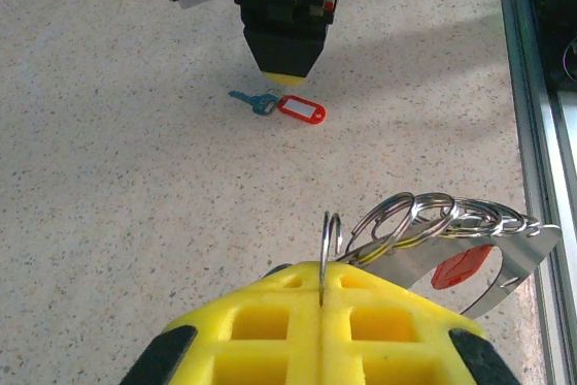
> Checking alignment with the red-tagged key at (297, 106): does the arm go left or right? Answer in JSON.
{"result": "left"}
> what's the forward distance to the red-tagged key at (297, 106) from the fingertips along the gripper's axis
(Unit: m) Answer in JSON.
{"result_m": 0.286}
